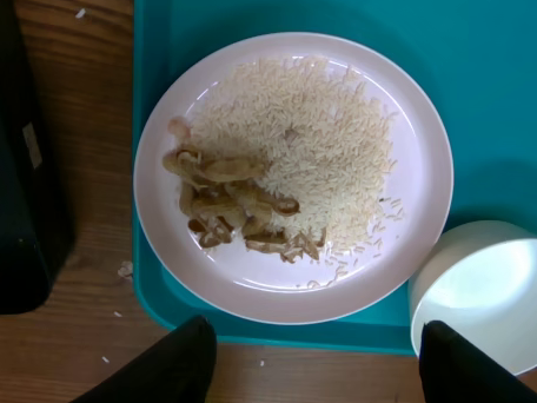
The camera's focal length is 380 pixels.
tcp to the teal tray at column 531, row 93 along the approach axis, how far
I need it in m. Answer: 0.167 meters.
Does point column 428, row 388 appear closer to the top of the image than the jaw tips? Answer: No.
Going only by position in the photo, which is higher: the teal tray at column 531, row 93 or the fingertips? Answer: The teal tray at column 531, row 93.
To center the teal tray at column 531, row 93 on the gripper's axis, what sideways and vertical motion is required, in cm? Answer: 13.0 centimeters right, 2.9 centimeters up.
